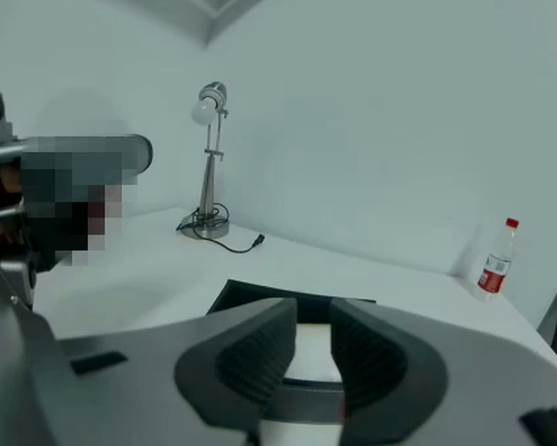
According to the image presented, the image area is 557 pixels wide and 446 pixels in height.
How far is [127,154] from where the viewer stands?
0.331 ft

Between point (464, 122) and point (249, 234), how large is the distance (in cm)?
76.0

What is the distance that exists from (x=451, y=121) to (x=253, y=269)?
68.7cm

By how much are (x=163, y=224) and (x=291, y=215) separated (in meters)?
0.44

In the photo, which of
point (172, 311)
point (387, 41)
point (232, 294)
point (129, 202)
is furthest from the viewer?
point (129, 202)

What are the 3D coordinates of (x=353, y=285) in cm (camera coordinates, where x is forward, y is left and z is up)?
(44.7, -17.5, -15.3)

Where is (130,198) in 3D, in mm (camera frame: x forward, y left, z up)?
(655, 547, 77)

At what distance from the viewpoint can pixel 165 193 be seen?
78.2cm

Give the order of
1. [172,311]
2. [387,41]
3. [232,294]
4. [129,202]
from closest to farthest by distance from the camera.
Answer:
[232,294] → [172,311] → [387,41] → [129,202]

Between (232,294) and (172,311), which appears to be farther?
(172,311)

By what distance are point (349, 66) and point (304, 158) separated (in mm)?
333

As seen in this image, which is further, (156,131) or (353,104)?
(156,131)

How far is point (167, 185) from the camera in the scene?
77.8 cm

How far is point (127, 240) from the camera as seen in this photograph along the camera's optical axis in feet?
1.66

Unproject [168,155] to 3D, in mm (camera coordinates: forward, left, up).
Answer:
(746, 457, 264)

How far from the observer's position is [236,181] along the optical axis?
2.399 feet

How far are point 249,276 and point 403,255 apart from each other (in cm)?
45.7

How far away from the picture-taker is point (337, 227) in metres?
0.61

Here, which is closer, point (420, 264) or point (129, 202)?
point (420, 264)

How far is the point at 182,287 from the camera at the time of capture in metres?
0.39

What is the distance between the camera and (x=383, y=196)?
0.53 m

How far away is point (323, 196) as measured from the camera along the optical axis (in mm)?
608

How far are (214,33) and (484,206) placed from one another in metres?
1.25
